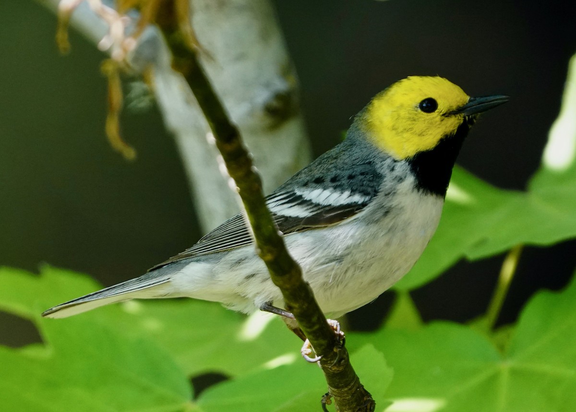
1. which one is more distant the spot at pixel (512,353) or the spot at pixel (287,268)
the spot at pixel (512,353)
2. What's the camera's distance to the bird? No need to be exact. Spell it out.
two hundred seventeen millimetres
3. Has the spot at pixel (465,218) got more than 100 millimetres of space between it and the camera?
yes
